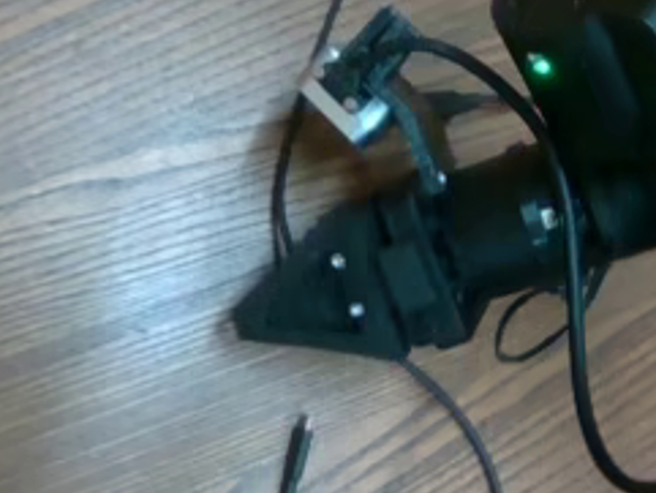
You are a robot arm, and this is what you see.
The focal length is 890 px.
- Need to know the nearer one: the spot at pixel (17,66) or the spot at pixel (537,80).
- The spot at pixel (537,80)
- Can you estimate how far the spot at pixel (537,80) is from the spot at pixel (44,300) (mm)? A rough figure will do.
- 241 mm
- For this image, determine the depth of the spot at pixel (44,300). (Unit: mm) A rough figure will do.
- 405 mm
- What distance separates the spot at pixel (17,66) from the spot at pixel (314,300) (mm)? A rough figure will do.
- 182 mm
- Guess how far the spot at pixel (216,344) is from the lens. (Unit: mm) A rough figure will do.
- 425 mm
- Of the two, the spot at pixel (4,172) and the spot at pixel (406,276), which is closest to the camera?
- The spot at pixel (406,276)
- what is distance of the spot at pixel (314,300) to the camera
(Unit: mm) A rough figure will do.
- 377 mm
